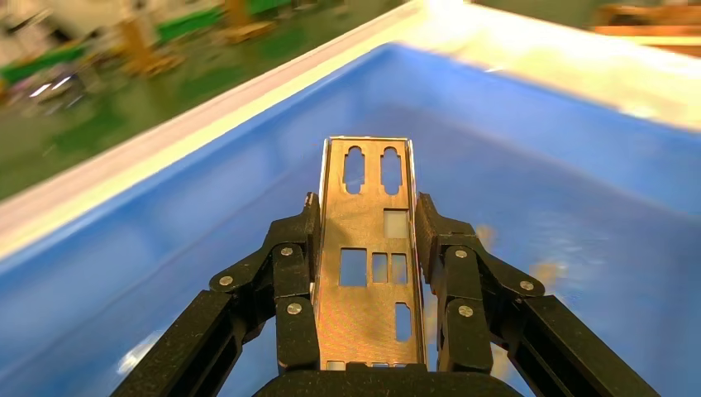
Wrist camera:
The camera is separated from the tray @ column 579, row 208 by 32.0 cm.
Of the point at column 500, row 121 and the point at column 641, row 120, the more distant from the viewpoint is the point at column 500, row 121.
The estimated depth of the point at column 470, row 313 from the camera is 9.6 cm.
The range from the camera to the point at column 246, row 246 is 31.8 cm.
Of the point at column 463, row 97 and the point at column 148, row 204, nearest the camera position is the point at column 148, row 204.
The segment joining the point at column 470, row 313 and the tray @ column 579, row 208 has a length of 28.3 cm.
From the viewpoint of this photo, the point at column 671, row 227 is 29.2 cm away.
